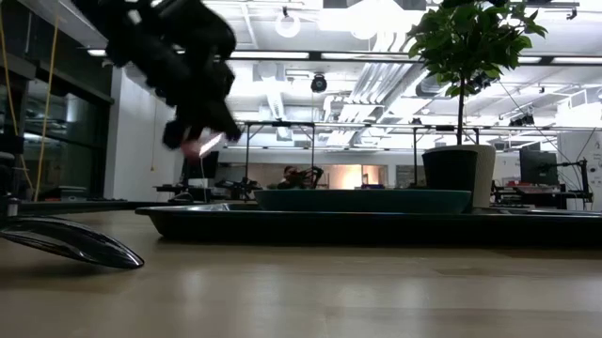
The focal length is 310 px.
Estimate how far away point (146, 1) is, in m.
0.42
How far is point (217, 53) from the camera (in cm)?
39.1
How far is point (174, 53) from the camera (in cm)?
43.1
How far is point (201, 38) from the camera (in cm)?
37.1
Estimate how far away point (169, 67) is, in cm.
41.7
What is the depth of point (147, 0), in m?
0.42
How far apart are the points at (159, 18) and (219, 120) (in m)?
0.18
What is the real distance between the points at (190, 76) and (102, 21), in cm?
14.0
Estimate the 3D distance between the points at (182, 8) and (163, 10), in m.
0.03
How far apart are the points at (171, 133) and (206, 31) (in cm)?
16.7
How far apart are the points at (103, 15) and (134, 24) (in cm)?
3.9
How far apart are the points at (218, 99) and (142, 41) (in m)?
0.13
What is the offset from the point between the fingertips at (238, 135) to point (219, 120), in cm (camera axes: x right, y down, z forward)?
-2.2, -1.9, -1.7
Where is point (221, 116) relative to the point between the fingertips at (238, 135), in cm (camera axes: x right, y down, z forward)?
-2.0, -2.4, -1.5
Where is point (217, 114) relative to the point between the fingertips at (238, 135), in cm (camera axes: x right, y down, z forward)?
-2.4, -2.7, -1.9
